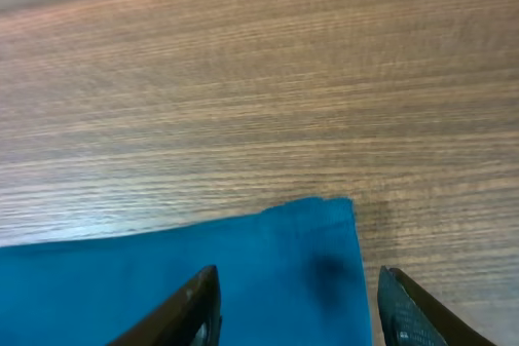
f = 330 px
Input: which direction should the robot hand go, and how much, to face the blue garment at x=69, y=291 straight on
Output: 10.6 centimeters left, 4.3 centimeters down.
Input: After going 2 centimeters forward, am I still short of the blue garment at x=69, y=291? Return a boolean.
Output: True
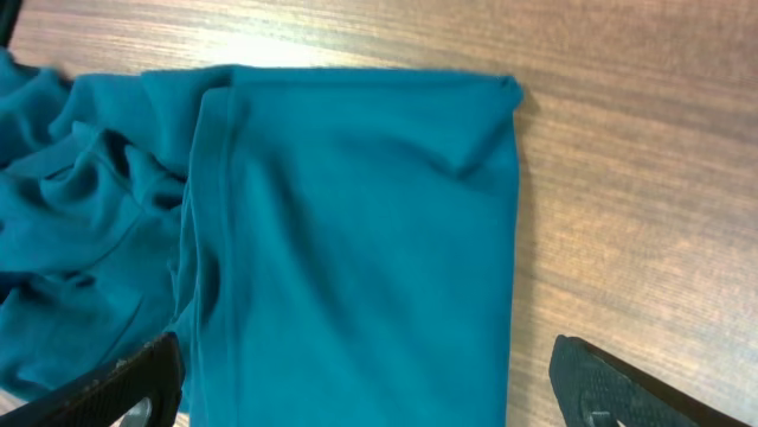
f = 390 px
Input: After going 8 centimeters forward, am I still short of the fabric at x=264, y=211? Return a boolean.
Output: True
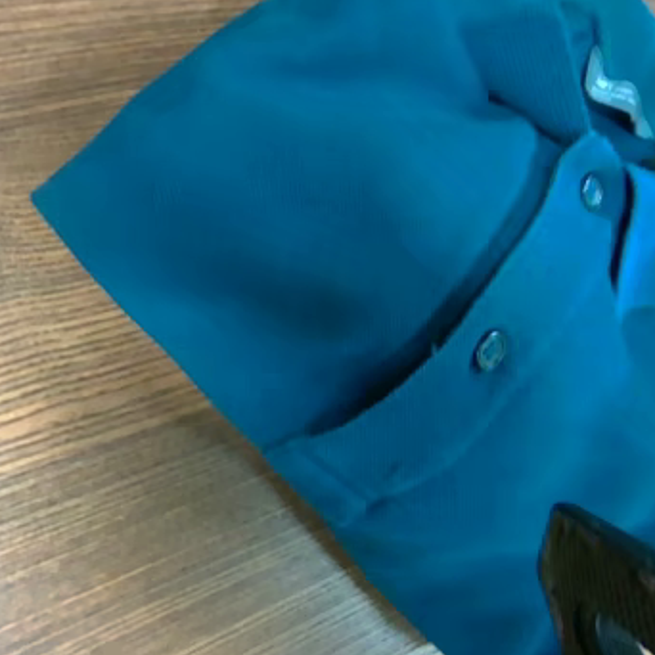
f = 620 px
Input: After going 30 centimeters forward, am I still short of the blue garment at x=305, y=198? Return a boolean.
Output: False
